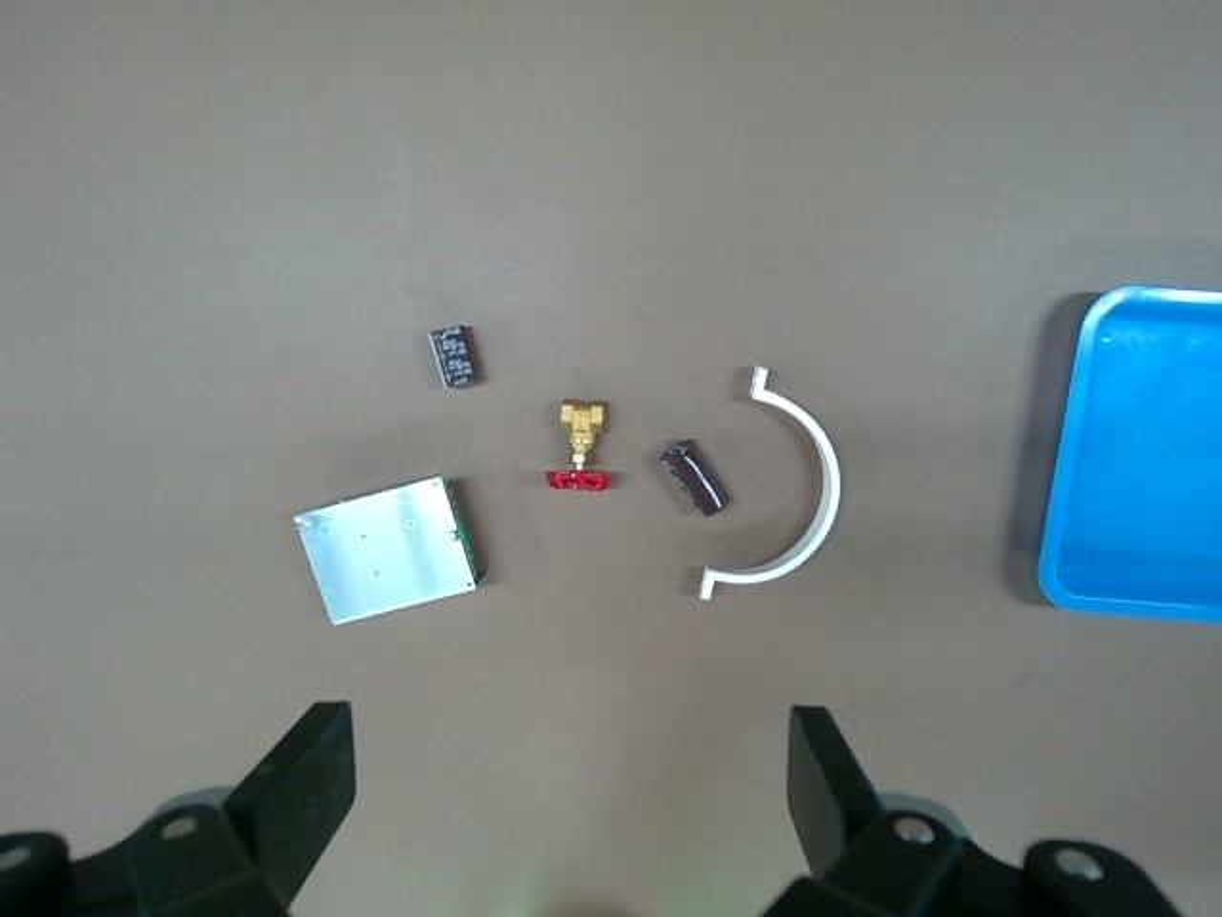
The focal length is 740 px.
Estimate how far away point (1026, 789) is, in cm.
66.9
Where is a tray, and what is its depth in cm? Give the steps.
Pixel: (1135, 507)
Edge pixels: (1130, 287), (1130, 614)
Size in the image = 614 - 287 = 327 px
Real size ~ 26.4 cm
Distance from the camera = focal length * real size / size in the image = 740 * 26.4 / 327 = 59.7 cm
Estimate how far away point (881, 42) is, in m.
0.57
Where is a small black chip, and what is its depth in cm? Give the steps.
Pixel: (451, 342)
Edge pixels: (447, 327), (462, 386)
Size in the image = sqrt((462 - 447)**2 + (386 - 327)**2) = 61 px
Real size ~ 4.9 cm
Distance from the camera = focal length * real size / size in the image = 740 * 4.9 / 61 = 59.4 cm
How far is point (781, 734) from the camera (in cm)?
66.7
